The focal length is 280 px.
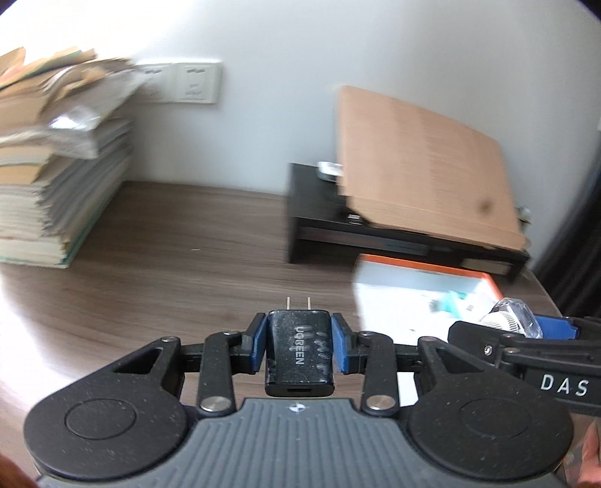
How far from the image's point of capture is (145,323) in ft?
0.867

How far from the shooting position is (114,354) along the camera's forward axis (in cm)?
22.5

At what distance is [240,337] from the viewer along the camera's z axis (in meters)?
0.108

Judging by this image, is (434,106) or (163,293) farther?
(434,106)

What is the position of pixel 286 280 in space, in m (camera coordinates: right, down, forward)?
(-0.016, 0.031, 0.362)

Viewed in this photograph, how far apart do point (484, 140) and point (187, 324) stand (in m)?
0.638

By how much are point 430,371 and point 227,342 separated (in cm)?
7.0

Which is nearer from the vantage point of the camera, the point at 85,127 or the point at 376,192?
the point at 85,127

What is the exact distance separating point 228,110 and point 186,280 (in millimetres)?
315

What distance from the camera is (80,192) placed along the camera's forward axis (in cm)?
30.0

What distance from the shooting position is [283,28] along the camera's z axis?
35.6 centimetres

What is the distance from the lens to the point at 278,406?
6.0 centimetres

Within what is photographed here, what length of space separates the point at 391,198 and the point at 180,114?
0.399m

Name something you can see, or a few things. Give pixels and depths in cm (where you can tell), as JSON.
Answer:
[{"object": "dark curtain", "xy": [579, 244]}, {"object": "black UGREEN charger", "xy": [299, 351], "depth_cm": 12.4}, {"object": "wooden desk", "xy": [169, 255], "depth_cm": 35.3}]

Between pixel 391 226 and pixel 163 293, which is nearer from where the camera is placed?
pixel 163 293

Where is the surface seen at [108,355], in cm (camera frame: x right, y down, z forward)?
(-19.3, 10.0, 22.2)

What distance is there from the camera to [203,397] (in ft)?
0.204

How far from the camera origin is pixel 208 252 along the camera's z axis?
0.374 meters
